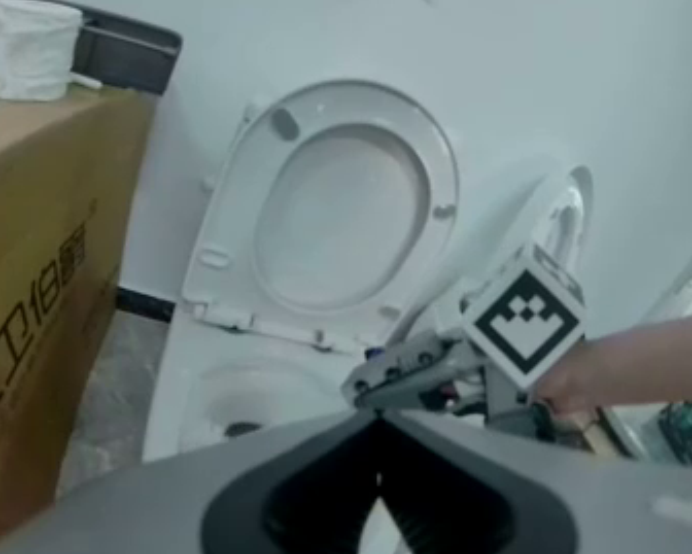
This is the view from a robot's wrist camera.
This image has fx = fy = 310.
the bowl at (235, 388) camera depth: 54 centimetres.
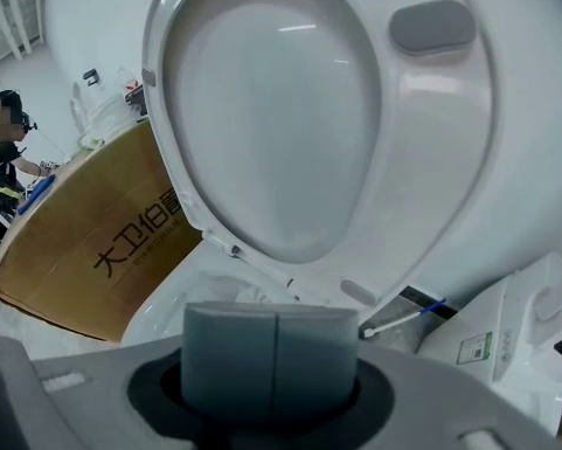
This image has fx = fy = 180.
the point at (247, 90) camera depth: 13 centimetres.
